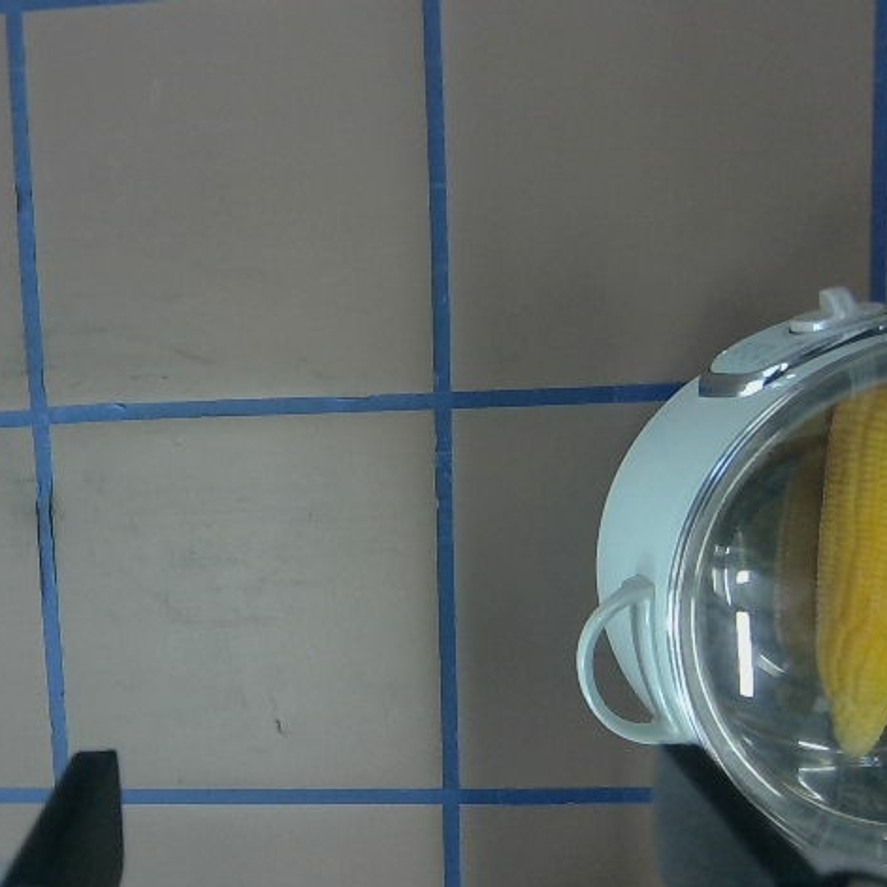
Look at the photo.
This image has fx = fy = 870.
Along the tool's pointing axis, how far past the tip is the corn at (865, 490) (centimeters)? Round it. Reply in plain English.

Projected onto the approach axis, the distance from the fingertips to the corn at (865, 490) comes to 25 centimeters.

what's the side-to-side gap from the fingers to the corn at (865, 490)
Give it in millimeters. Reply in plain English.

The left/right displacement of the corn at (865, 490) relative to the tool tip is 245 millimeters right.

